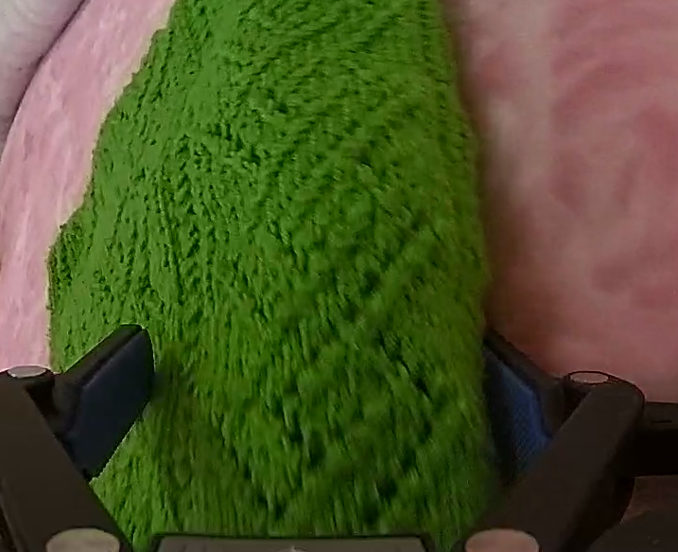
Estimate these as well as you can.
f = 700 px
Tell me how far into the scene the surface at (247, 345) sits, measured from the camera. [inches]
approx. 5.0 in
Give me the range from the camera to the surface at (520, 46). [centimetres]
approx. 16.9 cm
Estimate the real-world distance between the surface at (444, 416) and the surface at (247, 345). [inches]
approx. 1.5 in
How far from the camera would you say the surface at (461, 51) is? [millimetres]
approx. 190 mm
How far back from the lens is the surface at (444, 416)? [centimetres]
approx. 10.9 cm
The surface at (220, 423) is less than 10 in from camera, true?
yes
